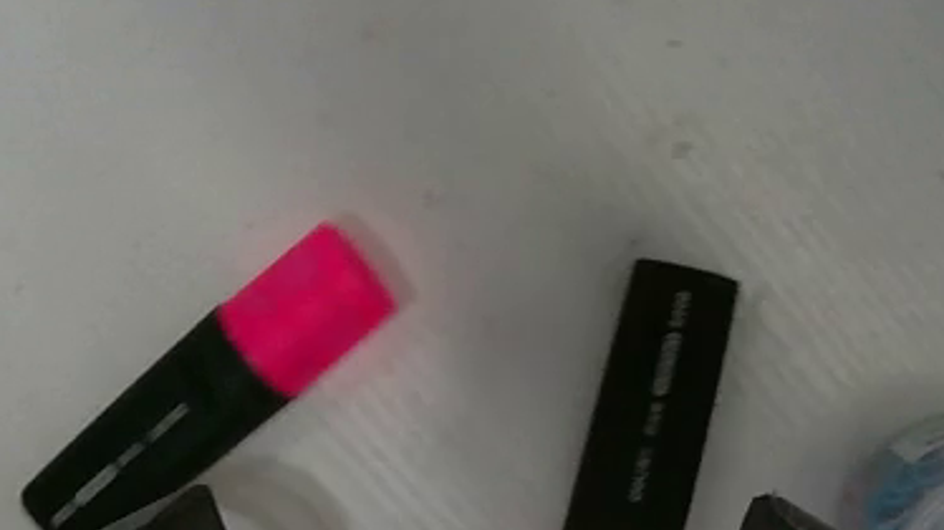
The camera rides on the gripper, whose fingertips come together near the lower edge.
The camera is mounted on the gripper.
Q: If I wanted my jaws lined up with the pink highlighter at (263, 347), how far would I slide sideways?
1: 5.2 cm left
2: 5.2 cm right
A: 1
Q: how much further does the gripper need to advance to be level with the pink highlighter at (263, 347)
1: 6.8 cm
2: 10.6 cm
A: 1
